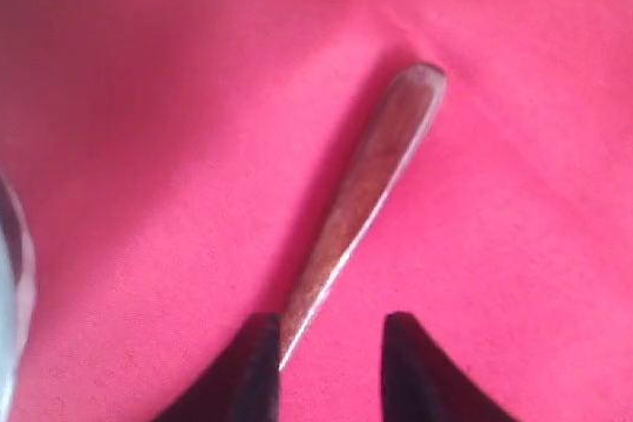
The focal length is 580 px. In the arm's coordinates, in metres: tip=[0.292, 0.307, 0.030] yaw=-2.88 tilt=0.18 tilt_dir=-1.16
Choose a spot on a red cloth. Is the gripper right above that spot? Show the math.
Red cloth: at (170, 93)
Going straight down, the gripper lands at: (335, 289)
Error right in the picture ≈ -0.046 m
Error up in the picture ≈ 0.053 m
Picture right, in the arm's axes = (cos(yaw), sin(yaw)) = (cos(-2.88), sin(-2.88)) = (-0.966, -0.259)
Picture up, in the arm's axes = (-sin(yaw), cos(yaw)) = (0.259, -0.966)
Move = error right * picture right + error up * picture up = -0.046 * (-0.966, -0.259) + 0.053 * (0.259, -0.966) = (0.058, -0.039) m
Target = tip + move = (0.292, 0.307) + (0.058, -0.039) = (0.350, 0.268) m
Length of the move = sqrt(0.058^2 + (-0.039)^2) = 0.070 m
Lined up (within 0.02 m)? 0.070 >= 0.02, so no
